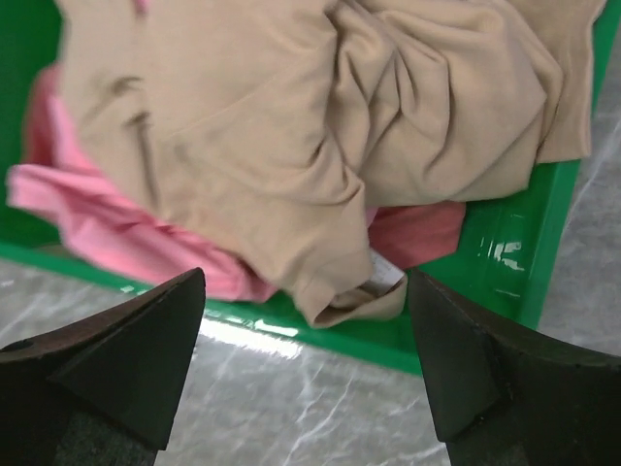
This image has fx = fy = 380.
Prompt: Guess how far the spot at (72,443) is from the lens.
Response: approx. 72 mm

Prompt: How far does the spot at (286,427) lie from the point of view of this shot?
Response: approx. 284 mm

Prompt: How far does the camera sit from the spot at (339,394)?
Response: approx. 276 mm

